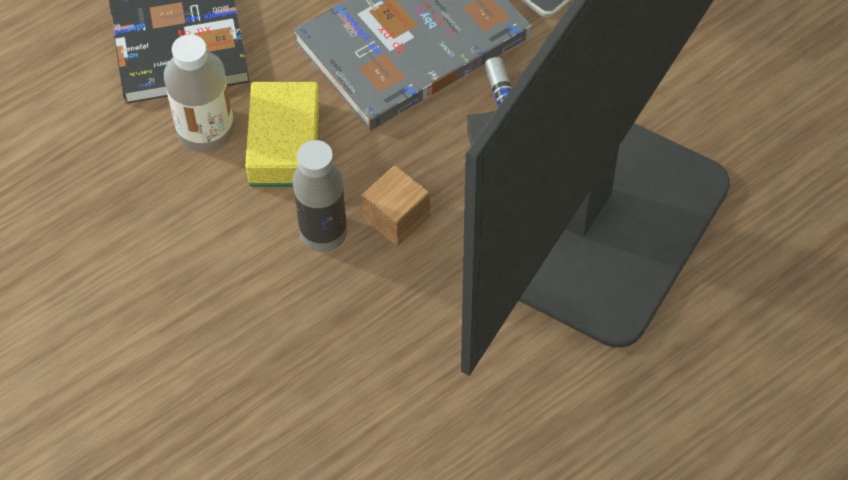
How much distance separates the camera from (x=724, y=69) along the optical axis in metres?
1.67

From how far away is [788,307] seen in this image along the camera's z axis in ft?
5.05

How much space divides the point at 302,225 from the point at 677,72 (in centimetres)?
40.5

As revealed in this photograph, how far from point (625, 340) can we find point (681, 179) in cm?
17.8

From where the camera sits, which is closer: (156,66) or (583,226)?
(583,226)

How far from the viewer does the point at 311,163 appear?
147.0 cm

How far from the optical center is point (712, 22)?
170.3cm

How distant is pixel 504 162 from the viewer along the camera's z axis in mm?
1159

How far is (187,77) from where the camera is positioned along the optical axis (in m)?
1.54

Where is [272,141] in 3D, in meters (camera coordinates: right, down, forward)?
(-0.140, -0.091, 1.592)

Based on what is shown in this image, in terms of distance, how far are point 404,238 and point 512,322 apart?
0.13m

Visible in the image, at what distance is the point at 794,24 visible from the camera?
1701mm

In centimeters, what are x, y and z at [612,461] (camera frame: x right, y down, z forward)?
(16.0, 18.8, 146.4)

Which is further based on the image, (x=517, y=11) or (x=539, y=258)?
(x=517, y=11)

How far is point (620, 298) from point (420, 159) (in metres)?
0.24

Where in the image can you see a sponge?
(279,130)

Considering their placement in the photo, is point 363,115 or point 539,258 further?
point 363,115

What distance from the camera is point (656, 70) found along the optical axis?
1.47 meters
